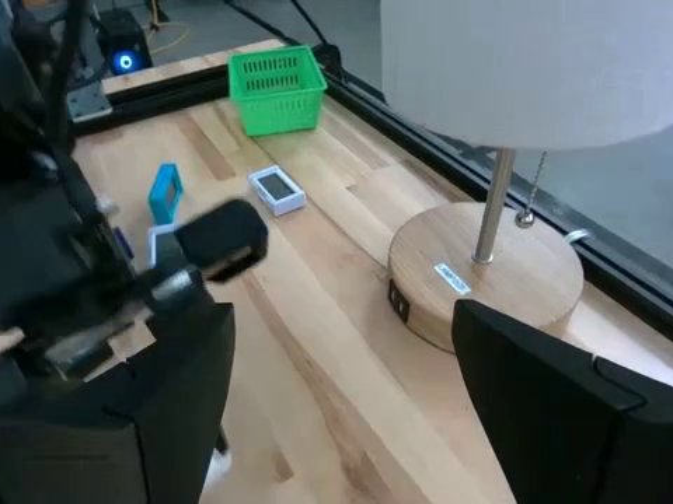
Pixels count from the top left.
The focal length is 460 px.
Do you think the spot at (560, 282) or the spot at (188, 32) is closer to the camera? -> the spot at (560, 282)
I want to know how far the spot at (285, 275) is from the camera. -> 38.7 cm
how far away is the spot at (21, 73) from the camera in this shot -> 15.9 cm
